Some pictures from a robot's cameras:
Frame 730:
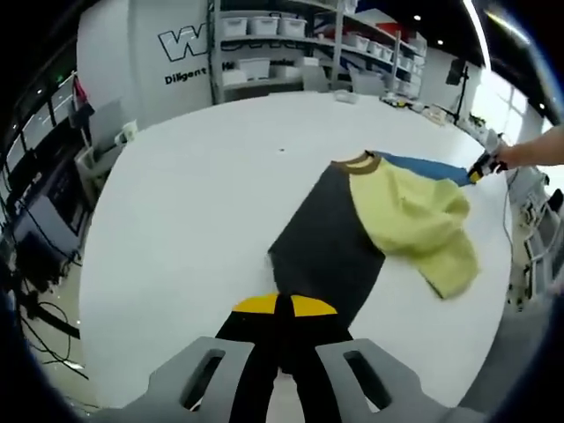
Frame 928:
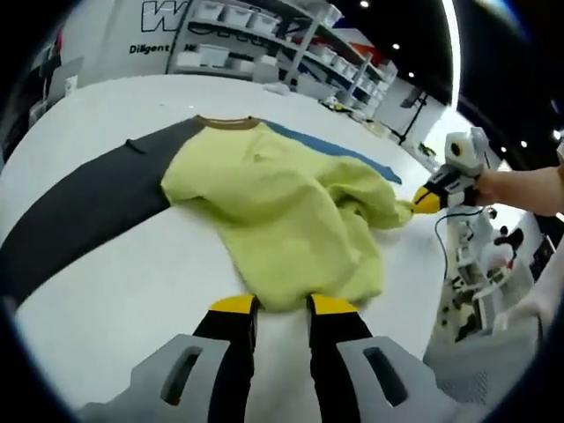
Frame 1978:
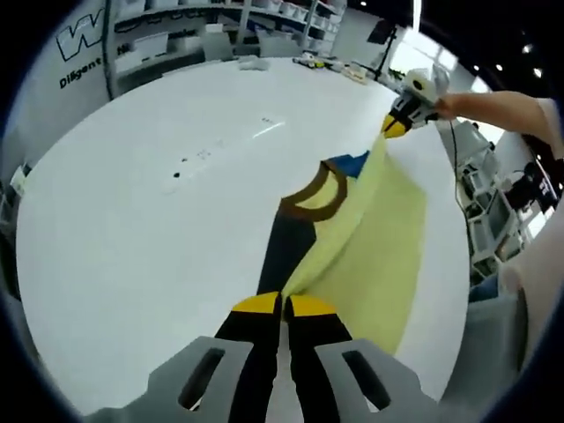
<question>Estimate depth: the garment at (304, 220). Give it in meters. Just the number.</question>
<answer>0.236</answer>
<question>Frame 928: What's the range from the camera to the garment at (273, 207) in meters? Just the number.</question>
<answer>0.148</answer>
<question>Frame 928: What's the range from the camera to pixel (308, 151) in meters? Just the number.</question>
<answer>0.332</answer>
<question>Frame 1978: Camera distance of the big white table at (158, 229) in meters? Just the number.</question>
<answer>0.188</answer>
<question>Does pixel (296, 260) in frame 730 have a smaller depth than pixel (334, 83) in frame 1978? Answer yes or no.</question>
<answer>Yes</answer>
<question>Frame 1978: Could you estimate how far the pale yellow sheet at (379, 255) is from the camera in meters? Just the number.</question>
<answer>0.228</answer>
